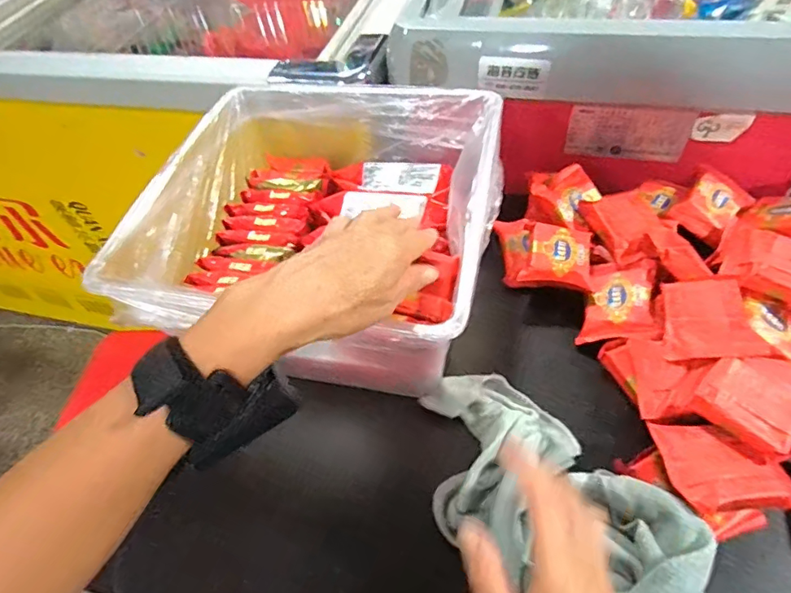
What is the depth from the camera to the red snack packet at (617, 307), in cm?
46.3
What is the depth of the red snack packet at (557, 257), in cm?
49.0
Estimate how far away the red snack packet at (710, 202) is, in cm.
52.6
